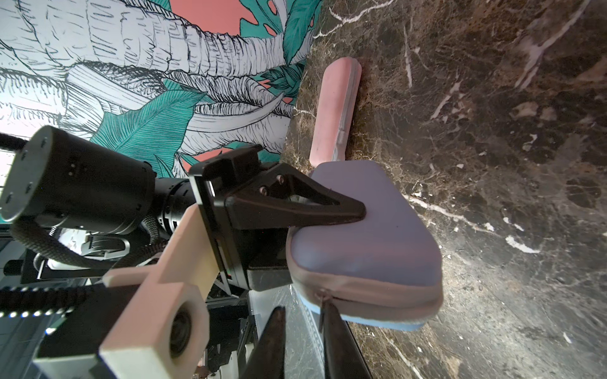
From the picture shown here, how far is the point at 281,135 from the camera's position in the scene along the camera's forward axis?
0.702 meters

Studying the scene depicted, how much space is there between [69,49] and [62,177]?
20.81 inches

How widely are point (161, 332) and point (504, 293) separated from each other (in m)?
0.246

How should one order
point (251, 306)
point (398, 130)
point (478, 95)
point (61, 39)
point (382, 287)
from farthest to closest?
point (251, 306), point (61, 39), point (398, 130), point (478, 95), point (382, 287)

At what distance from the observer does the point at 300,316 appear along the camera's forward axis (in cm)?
48.5

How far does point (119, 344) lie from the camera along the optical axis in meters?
0.072

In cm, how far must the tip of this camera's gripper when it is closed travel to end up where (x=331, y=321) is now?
1.9

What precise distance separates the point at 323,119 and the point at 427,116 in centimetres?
16.5

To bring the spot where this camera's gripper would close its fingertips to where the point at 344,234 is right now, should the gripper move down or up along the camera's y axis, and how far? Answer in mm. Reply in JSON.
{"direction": "up", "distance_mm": 31}

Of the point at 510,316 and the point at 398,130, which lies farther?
the point at 398,130

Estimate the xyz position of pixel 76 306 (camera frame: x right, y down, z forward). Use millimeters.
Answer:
(-104, 48, 98)

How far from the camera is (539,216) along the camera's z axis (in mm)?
163

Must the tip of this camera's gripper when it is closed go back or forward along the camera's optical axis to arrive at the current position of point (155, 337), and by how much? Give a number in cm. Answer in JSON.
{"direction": "back", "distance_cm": 2.1}

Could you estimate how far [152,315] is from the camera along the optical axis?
0.081 m

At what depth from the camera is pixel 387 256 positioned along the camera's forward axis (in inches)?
3.89

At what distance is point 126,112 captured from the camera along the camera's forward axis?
522 mm

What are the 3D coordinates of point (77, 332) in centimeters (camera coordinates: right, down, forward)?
(-7.9, 4.6, 7.6)

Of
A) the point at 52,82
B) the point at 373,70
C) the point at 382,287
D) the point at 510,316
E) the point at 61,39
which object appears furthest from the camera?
the point at 52,82

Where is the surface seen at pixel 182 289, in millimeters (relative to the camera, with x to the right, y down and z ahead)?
(-50, 37, 91)

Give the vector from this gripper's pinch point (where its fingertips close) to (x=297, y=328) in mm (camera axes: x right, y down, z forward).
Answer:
(-6, 237, 397)

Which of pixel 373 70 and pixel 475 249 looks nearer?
pixel 475 249

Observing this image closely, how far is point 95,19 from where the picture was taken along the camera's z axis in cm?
41.9

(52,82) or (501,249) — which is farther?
(52,82)

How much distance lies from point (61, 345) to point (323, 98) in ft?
1.274

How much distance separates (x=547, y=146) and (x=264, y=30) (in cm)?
56.8

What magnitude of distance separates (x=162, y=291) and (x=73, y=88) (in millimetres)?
635

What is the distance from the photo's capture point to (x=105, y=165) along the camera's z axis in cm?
13.9
